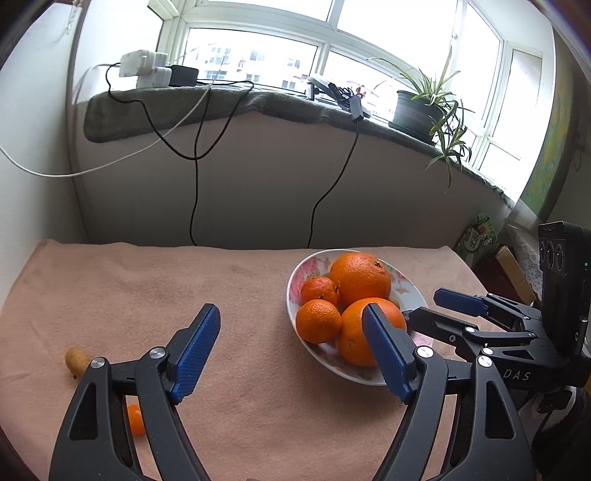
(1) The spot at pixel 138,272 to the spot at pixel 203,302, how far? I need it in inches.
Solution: around 3.6 inches
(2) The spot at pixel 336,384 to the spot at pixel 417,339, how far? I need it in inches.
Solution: around 4.2 inches
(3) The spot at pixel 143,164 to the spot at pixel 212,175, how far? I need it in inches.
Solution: around 5.0 inches
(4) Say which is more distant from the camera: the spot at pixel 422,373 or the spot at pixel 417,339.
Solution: the spot at pixel 417,339
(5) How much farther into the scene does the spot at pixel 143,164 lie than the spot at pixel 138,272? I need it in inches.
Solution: around 3.3 inches
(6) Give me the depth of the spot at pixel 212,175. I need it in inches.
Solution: around 13.9 inches
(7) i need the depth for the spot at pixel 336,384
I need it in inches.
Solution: around 7.1 inches
